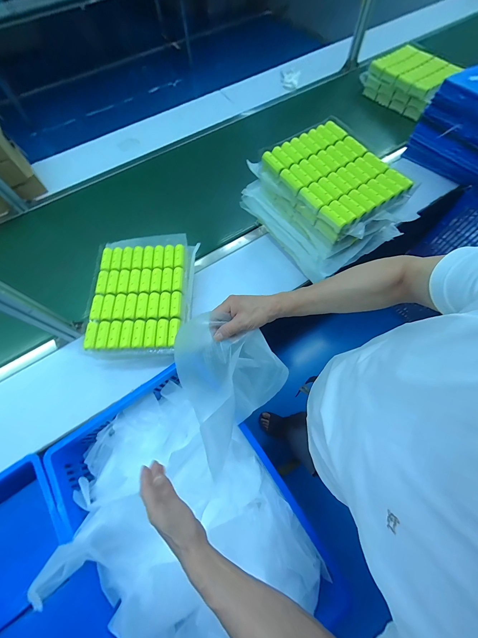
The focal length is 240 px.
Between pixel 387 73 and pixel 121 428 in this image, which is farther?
pixel 387 73

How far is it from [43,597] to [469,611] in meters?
0.65

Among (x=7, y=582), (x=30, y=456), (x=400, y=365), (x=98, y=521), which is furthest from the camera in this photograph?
(x=7, y=582)

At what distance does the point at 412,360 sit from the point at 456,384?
55 millimetres

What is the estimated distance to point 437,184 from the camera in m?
1.06

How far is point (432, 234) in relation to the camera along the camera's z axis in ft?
3.60

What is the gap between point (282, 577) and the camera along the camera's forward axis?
0.49 meters

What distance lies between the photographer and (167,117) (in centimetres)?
138.9

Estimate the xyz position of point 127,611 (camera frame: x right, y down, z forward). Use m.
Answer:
(-0.226, 0.590, 0.488)

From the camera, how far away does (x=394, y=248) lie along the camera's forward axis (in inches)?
46.31

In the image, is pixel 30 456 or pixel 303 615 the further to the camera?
pixel 30 456

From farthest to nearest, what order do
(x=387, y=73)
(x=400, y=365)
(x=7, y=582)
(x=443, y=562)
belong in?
(x=387, y=73)
(x=7, y=582)
(x=400, y=365)
(x=443, y=562)

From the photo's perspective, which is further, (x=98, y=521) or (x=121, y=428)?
(x=121, y=428)

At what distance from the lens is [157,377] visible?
0.70 m

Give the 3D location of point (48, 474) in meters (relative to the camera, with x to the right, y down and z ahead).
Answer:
(-0.483, 0.393, 0.611)

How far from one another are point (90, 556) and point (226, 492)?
0.32 metres

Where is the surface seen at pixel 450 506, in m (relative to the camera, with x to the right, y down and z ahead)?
(0.161, 0.143, 0.184)

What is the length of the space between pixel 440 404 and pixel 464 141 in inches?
45.46

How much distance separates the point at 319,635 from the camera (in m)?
0.30

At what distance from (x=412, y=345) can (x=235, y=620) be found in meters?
0.40

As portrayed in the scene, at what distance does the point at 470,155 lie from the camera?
885mm

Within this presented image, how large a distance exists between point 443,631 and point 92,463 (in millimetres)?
819

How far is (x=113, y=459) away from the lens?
0.64 meters
